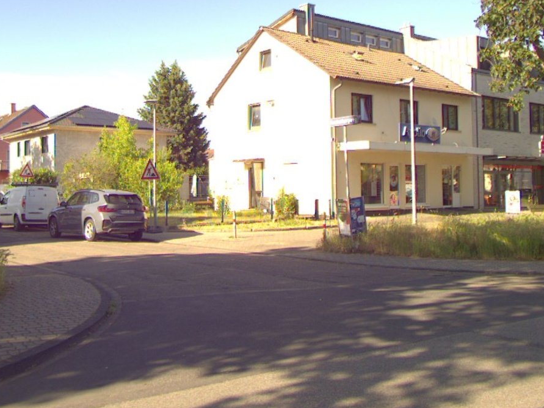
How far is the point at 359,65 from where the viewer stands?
98.5 feet

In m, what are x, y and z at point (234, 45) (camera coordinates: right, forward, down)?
(-2.19, 34.69, -8.85)

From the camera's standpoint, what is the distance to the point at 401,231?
1489 centimetres

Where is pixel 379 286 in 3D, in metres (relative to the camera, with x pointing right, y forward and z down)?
(1.55, 9.57, 1.17)

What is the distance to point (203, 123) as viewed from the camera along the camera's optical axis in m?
64.4

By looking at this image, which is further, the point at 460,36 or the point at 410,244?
the point at 460,36

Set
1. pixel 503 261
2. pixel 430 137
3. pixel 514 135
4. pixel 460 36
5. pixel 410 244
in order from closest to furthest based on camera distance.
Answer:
pixel 503 261
pixel 410 244
pixel 430 137
pixel 460 36
pixel 514 135

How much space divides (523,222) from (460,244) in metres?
3.19

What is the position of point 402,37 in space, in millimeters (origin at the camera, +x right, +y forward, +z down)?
(7657, 37896, -9715)

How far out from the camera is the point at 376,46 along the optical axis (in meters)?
36.2

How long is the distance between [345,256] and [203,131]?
53663mm

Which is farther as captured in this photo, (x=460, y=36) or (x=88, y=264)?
(x=460, y=36)

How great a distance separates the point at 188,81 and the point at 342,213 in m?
53.0

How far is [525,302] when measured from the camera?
860 cm

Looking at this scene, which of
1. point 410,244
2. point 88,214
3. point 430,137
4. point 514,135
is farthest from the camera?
point 514,135

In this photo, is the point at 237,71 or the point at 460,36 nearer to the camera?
the point at 237,71

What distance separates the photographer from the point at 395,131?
3084 centimetres

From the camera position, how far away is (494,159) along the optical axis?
37.2 metres

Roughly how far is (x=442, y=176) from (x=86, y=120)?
23.7m

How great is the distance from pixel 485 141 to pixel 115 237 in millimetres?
25495

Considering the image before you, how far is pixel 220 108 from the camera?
32.7m

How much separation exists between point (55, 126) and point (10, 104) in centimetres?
2005

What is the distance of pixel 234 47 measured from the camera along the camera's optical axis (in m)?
34.8
